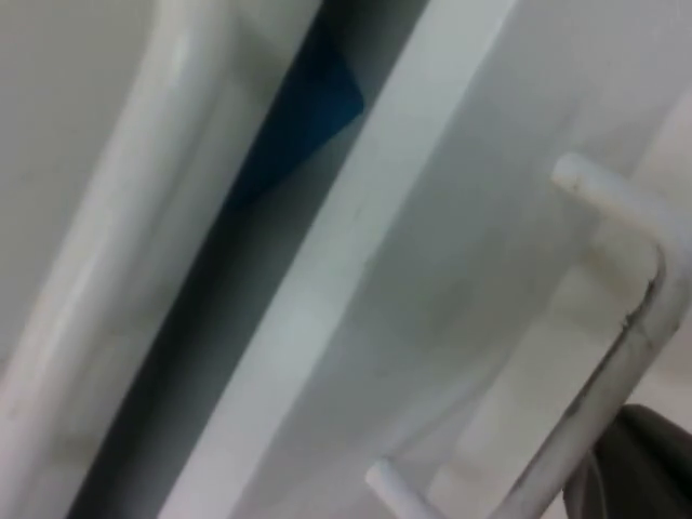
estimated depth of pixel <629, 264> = 162 millimeters
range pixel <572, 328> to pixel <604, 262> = 18 millimeters
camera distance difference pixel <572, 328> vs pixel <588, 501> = 64 millimeters
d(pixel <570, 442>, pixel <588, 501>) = 18 millimeters
